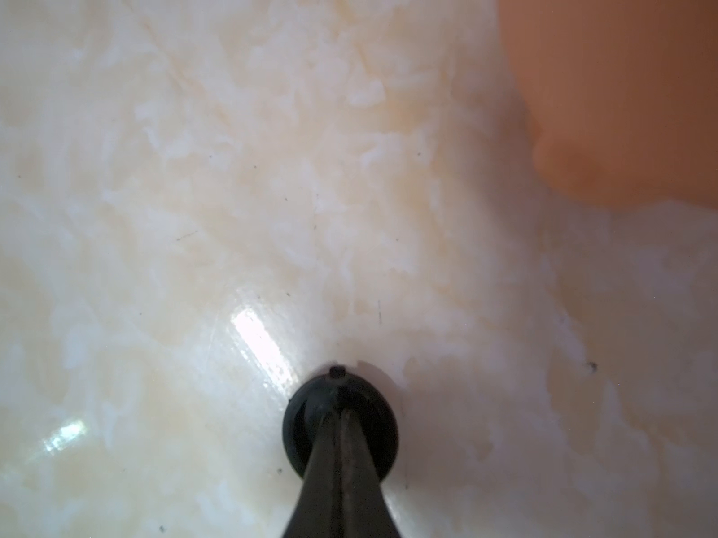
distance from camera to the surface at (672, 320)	9.4 centimeters
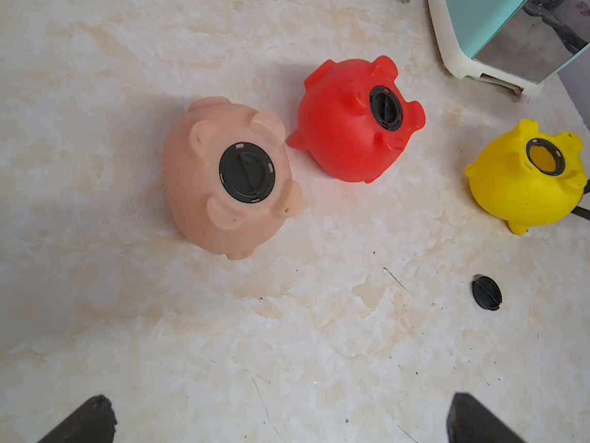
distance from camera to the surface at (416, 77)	52.6 centimeters
